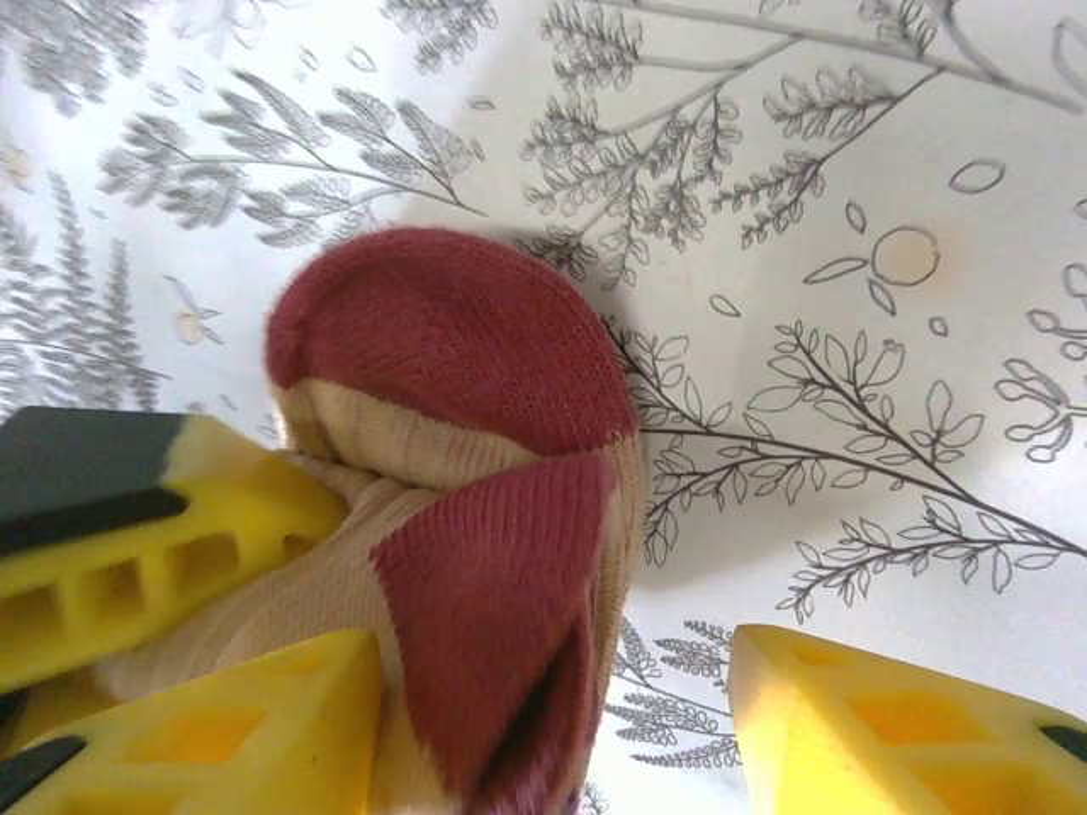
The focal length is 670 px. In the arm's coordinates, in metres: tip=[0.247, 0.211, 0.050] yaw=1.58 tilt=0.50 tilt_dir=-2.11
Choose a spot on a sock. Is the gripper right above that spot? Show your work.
Sock: at (439, 364)
Spot straight below the gripper: (557, 659)
Offset right in the image ≈ -0.031 m
Offset up in the image ≈ 0.038 m
Image right, in the arm's axes = (cos(yaw), sin(yaw)) = (cos(1.58), sin(1.58)) = (-0.009, 1.000)
Image up, in the arm's axes = (-sin(yaw), cos(yaw)) = (-1.000, -0.009)
Move = offset right * image right + offset up * image up = -0.031 * (-0.009, 1.000) + 0.038 * (-1.000, -0.009) = (-0.038, -0.031) m
New position = tip + move = (0.247, 0.211) + (-0.038, -0.031) = (0.209, 0.180) m
Distance to move = sqrt((-0.038)^2 + (-0.031)^2) = 0.049 m
Lined up (within 0.02 m)? 0.049 >= 0.02, so no
